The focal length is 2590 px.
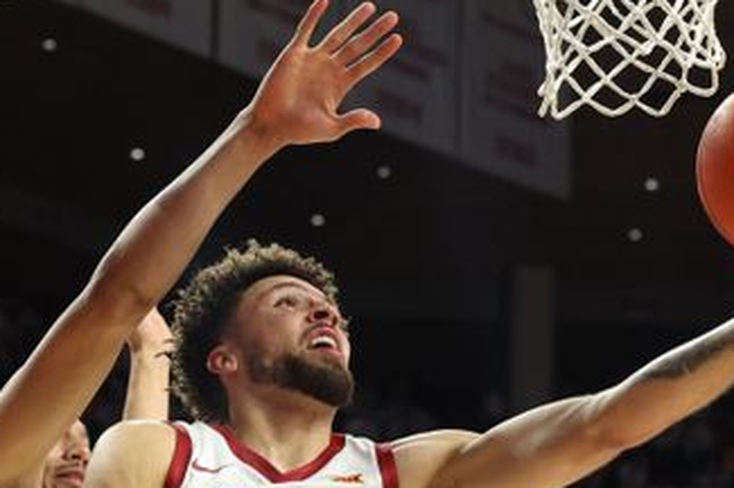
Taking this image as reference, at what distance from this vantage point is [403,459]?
440 cm

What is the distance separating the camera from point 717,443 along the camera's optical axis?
23762 millimetres

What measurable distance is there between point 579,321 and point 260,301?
21282mm

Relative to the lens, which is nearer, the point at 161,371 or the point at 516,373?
the point at 161,371

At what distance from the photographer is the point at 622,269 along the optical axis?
79.1 feet

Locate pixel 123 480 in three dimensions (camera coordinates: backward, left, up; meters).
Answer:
(-4.14, 0.39, -0.38)

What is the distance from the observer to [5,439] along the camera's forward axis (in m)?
4.41

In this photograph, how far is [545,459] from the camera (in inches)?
168

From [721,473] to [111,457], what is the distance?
1954cm

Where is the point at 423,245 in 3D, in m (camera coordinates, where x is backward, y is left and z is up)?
(-22.97, -0.50, -0.01)

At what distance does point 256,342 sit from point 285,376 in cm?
9

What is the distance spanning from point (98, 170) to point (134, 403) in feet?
56.4

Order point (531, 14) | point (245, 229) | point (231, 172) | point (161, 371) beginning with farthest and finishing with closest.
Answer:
point (245, 229) → point (531, 14) → point (161, 371) → point (231, 172)

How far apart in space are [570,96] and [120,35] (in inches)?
130

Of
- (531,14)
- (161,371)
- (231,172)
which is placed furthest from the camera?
(531,14)

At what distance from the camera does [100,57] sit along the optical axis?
1927 cm

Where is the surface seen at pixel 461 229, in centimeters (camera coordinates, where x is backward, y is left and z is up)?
(-2223, -81, 12)

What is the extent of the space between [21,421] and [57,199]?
19.1 m

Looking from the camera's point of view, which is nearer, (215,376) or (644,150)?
(215,376)

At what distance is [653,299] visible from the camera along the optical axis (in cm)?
2533

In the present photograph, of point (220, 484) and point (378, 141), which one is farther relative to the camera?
point (378, 141)

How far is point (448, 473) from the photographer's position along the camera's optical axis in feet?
14.4

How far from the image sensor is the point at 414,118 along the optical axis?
17789mm
